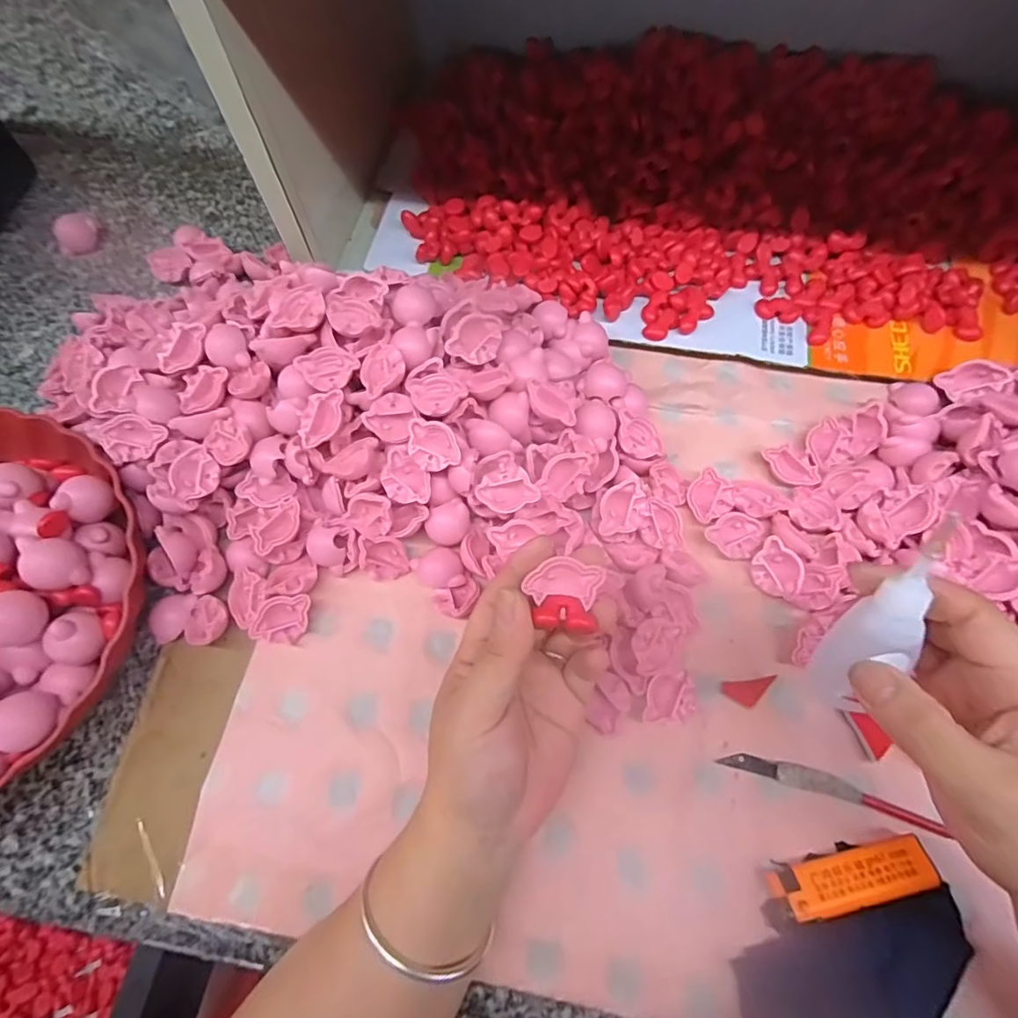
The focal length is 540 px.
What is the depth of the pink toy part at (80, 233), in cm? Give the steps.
Endpoints: (52, 231), (102, 231)
Physical size ~ 4.3 cm
Size in the image = 102 - 52 = 50 px
Distance from the camera = focal length * physical size / size in the image = 540 * 4.3 / 50 = 46.4 cm
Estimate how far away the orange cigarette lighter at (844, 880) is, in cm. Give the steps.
Endpoints: (764, 909), (932, 861)
Physical size ~ 8.7 cm
Size in the image = sqrt((932 - 764)**2 + (909 - 861)**2) = 175 px
Distance from the camera = focal length * physical size / size in the image = 540 * 8.7 / 175 = 26.8 cm
